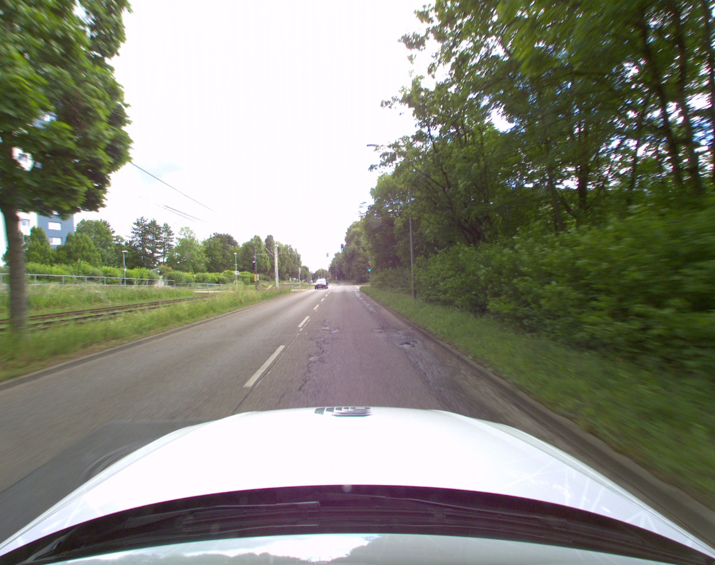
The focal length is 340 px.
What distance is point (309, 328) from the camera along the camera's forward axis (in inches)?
419

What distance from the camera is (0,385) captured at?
4.69 m

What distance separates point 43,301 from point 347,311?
1609 cm

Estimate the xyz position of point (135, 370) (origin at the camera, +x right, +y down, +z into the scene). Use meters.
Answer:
(-3.86, 1.52, 5.75)

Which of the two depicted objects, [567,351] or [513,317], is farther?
[513,317]

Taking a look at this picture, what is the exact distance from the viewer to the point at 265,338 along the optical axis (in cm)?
887

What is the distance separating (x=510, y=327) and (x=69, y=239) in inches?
2638

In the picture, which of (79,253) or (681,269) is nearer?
(681,269)

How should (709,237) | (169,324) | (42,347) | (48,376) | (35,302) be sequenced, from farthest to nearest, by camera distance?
(35,302) > (169,324) > (42,347) > (48,376) > (709,237)

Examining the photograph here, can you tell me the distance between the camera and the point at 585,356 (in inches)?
204

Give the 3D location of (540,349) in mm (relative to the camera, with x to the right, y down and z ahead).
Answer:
(2878, 1042, 5644)

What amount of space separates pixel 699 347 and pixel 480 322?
439cm

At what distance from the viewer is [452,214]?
46.5 feet

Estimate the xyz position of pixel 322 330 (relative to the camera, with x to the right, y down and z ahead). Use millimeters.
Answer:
(-1075, 1395, 10131)

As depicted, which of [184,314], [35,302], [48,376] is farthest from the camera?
[35,302]

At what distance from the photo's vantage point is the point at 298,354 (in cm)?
697

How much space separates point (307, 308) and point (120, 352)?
430 inches

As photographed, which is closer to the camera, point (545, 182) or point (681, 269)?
point (681, 269)

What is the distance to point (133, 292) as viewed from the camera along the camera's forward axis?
24706 mm

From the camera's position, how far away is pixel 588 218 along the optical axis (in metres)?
10.5

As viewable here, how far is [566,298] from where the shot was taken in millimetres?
6295

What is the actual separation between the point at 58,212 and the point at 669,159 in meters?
12.6

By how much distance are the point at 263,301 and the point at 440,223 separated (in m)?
12.1
